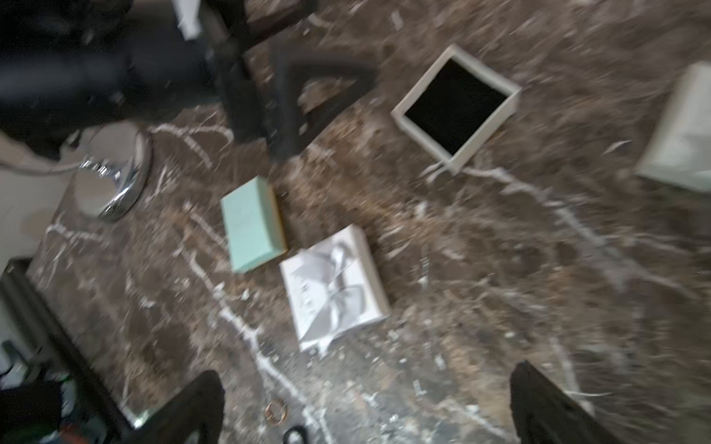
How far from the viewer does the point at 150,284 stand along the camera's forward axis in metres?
0.386

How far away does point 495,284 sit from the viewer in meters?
0.228

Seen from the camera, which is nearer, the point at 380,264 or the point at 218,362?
the point at 380,264

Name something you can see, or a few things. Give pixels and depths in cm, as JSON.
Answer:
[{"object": "teal box", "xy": [252, 226], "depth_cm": 29.8}, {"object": "white ribboned lid", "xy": [332, 288], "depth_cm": 23.8}]

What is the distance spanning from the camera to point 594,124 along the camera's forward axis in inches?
8.71

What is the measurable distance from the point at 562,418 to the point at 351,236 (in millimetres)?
186

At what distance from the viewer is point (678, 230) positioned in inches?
7.49

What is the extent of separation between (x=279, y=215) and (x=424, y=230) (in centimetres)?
15.9

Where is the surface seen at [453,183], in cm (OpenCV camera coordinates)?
(8.7, -3.2, 25.7)

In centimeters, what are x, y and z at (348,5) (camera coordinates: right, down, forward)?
(-0.7, -24.1, 34.5)

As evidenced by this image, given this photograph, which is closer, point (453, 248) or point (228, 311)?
point (453, 248)

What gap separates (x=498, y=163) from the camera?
9.63 inches

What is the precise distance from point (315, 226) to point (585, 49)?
0.915ft

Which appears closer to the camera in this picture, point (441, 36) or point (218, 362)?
point (441, 36)

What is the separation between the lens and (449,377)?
0.752 feet

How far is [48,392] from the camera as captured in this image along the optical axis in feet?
1.225

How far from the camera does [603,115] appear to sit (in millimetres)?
220

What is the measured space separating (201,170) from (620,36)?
0.452 m
